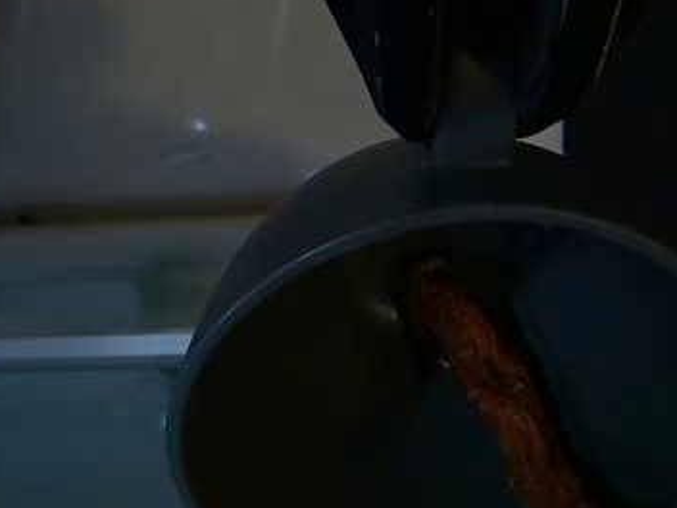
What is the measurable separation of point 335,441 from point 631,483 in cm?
6.4

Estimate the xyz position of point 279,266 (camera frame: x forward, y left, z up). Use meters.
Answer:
(0.097, 0.007, -0.001)

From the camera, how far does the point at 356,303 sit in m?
0.178

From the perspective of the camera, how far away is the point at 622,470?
0.150 m

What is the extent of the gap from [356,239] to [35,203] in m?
0.729

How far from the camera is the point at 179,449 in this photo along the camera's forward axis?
0.126 meters

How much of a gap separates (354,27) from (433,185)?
0.023m

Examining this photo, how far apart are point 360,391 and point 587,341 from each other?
0.176ft

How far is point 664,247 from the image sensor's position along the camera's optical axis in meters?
0.090

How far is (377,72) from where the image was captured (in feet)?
0.273

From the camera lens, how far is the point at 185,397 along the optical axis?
0.395 ft

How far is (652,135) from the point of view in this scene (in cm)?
63.7

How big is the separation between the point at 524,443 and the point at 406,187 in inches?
2.87

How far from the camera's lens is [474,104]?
88 millimetres

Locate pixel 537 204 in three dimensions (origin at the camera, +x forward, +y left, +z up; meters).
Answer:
(0.088, -0.023, 0.006)

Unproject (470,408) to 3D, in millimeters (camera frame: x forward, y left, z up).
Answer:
(184, -32, -37)

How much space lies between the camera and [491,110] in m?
0.089
